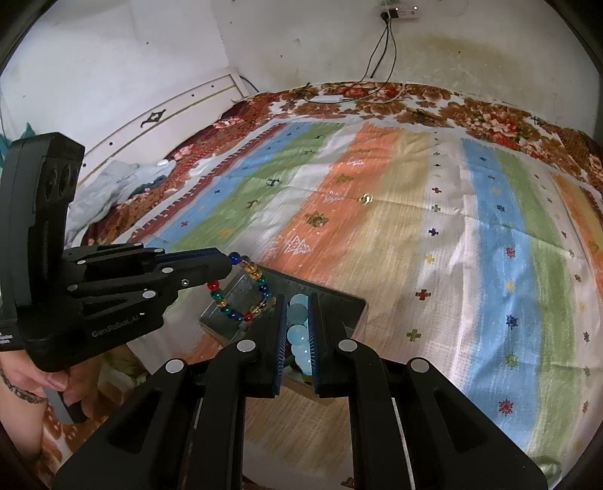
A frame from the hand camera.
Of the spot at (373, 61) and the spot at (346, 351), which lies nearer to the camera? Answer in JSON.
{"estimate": "spot at (346, 351)"}
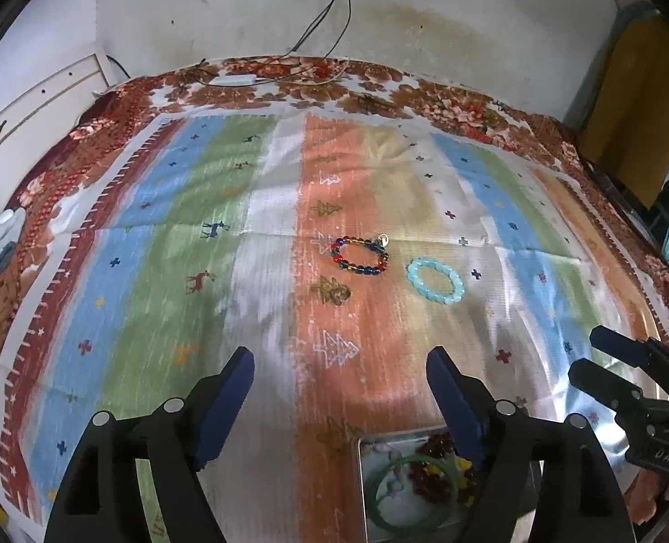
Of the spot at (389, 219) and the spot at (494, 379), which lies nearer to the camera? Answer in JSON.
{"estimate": "spot at (494, 379)"}
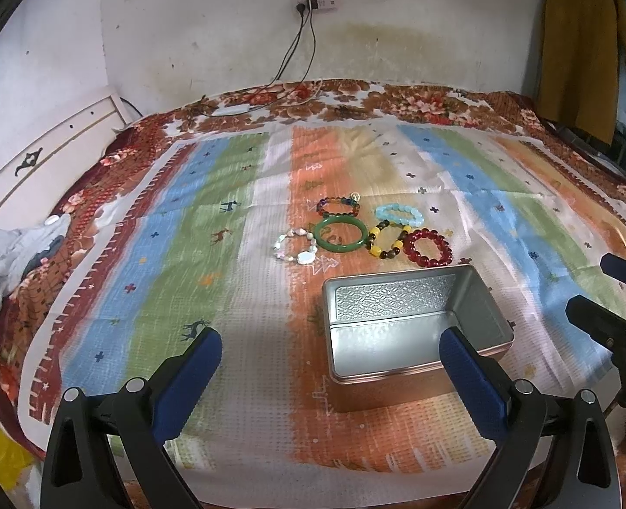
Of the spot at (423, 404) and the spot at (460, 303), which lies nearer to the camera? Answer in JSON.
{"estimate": "spot at (423, 404)"}
